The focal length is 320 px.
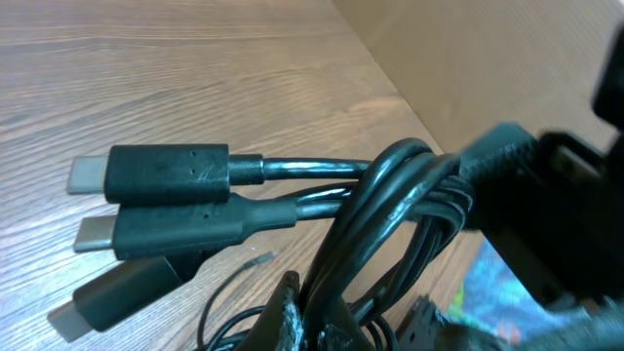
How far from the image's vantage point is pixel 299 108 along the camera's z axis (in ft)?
1.987

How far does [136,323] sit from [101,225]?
306 mm

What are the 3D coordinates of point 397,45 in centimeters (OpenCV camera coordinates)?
(22.0, -34.1, 82.6)

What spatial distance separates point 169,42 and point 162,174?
51.7 cm

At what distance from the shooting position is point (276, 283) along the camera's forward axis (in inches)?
16.46

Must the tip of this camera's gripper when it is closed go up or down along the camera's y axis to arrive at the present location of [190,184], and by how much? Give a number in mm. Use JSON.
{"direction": "up", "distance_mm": 32}

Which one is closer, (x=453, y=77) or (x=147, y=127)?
(x=147, y=127)

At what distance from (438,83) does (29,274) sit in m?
0.828

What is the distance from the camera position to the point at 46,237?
12.10 inches

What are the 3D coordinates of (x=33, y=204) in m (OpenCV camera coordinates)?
(-0.280, 0.028, 0.314)

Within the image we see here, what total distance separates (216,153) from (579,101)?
2.612 ft

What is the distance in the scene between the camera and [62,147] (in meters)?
0.352

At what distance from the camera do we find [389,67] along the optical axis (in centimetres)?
86.0

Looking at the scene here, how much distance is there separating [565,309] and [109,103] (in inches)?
19.09

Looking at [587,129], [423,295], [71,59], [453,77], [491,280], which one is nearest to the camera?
[71,59]

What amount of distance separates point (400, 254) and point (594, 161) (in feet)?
1.485

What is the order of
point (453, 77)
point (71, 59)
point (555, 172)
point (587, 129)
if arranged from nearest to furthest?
point (555, 172) < point (71, 59) < point (587, 129) < point (453, 77)

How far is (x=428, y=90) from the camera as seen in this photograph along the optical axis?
812 millimetres

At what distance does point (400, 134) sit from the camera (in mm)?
765

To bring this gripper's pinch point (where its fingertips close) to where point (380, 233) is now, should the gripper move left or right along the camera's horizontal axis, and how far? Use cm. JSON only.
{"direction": "right", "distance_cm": 1.7}

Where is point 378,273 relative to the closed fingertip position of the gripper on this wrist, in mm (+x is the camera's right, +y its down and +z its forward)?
(108, 125, 419)

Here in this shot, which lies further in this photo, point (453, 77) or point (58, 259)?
point (453, 77)

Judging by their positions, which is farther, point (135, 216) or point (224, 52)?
point (224, 52)

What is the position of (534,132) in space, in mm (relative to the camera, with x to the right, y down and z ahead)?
(491, -97, 696)

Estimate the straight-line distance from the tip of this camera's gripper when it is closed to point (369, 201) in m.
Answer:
0.035

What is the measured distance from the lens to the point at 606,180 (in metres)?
0.130

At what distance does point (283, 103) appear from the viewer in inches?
23.04
